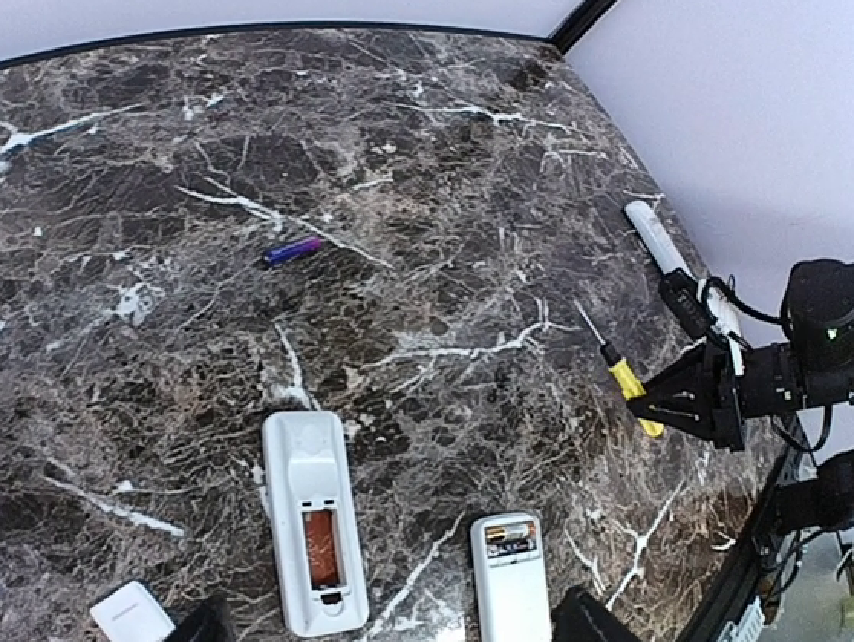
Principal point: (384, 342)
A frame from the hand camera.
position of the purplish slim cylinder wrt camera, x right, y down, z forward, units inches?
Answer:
-2.4, -2.5, 14.0
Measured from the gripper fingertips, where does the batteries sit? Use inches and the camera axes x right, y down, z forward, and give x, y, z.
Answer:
3.4, 3.4, 9.6
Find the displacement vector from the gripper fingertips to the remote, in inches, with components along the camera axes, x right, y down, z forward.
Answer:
-1.7, 0.9, 7.8
